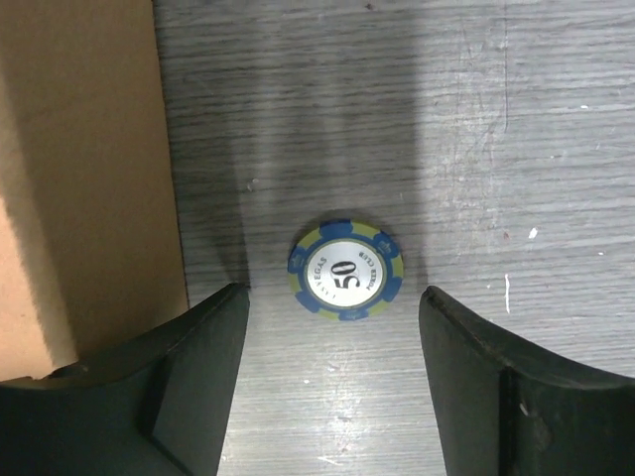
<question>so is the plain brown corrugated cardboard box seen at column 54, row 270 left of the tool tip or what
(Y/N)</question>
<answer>Y</answer>
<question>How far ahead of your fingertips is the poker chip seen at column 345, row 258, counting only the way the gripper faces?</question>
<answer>0.7 centimeters</answer>
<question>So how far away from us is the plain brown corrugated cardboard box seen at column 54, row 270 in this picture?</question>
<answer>8.4 centimeters</answer>
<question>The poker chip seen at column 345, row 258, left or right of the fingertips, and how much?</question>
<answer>right by 0.5 centimeters</answer>
